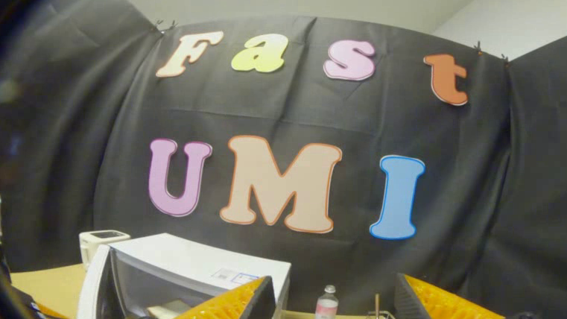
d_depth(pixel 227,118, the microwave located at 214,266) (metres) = 0.342
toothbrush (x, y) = not in view
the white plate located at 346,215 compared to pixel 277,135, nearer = not in the image
